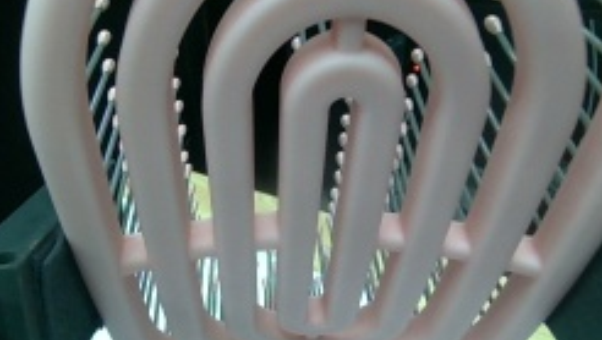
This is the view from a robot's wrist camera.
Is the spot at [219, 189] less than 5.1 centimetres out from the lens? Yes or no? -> no
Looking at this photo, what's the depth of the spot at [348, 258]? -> roughly 7.7 centimetres
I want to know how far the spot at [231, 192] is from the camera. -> roughly 6.9 centimetres
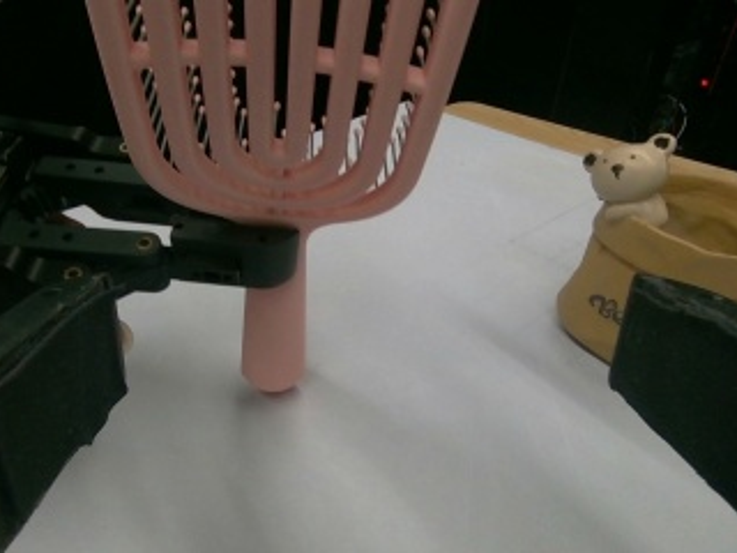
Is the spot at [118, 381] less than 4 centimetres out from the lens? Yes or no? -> no
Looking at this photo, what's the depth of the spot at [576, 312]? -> roughly 25.6 centimetres
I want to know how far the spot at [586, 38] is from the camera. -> roughly 136.0 centimetres
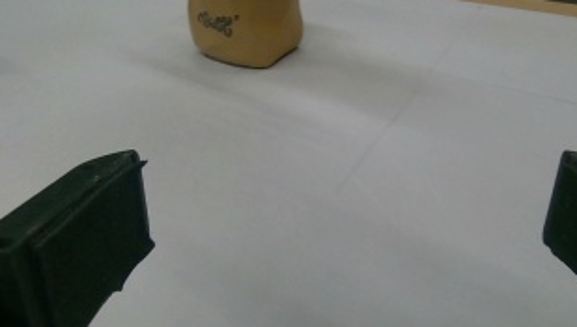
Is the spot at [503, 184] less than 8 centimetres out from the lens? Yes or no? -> no
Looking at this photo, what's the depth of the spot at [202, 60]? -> roughly 30.7 centimetres
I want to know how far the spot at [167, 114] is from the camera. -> roughly 25.2 centimetres
